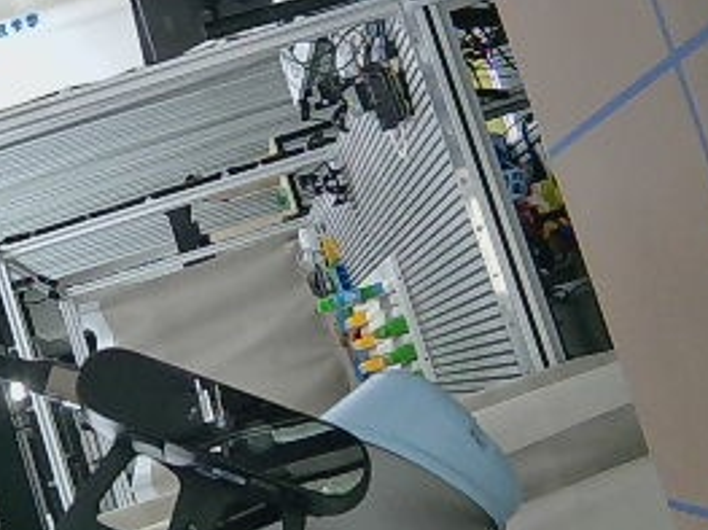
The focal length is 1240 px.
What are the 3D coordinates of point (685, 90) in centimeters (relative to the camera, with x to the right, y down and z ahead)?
(25.9, -13.8, 103.1)

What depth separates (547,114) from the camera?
1.384 meters

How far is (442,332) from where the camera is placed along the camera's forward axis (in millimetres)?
2628

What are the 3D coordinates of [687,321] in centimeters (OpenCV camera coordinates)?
(30.0, 5.2, 118.0)

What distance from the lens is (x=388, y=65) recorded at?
2196 millimetres

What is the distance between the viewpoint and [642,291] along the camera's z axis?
127.5cm

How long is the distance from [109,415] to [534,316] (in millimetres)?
1687

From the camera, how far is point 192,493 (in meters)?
0.374

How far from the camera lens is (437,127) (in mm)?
2056

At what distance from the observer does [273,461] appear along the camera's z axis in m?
0.370

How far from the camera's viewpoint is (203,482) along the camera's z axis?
0.374 meters

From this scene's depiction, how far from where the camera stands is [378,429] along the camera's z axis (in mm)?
484

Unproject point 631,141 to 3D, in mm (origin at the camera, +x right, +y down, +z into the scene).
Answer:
(248, -112, 1174)
